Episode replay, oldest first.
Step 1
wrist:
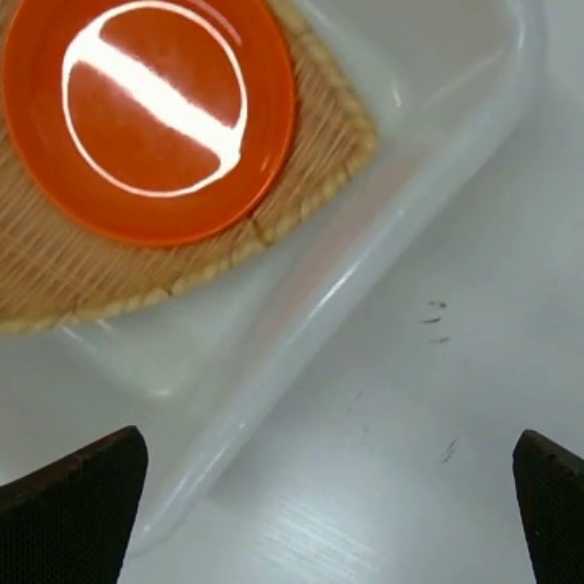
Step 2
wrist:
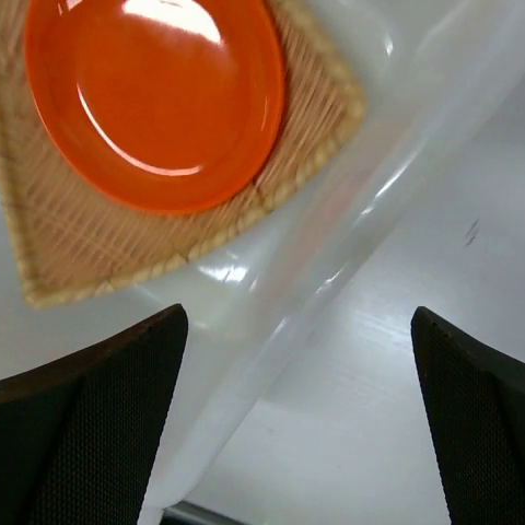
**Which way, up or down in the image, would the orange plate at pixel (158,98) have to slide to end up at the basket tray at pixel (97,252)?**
down

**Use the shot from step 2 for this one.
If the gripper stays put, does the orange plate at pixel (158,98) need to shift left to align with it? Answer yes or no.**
no

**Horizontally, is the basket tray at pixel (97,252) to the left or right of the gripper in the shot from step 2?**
left

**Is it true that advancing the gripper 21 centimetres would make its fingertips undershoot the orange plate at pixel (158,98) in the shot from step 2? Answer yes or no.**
no

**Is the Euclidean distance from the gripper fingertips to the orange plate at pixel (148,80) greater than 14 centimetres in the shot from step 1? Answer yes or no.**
yes

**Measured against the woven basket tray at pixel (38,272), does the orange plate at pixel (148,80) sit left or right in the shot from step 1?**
right

